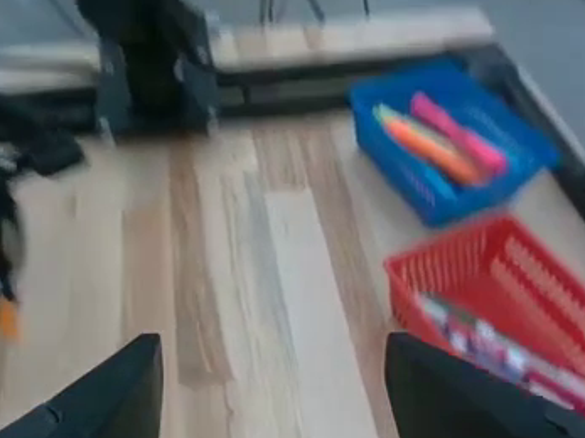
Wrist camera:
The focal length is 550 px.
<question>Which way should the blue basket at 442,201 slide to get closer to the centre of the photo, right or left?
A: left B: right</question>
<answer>A</answer>
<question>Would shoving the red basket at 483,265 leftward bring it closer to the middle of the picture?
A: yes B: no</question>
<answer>A</answer>
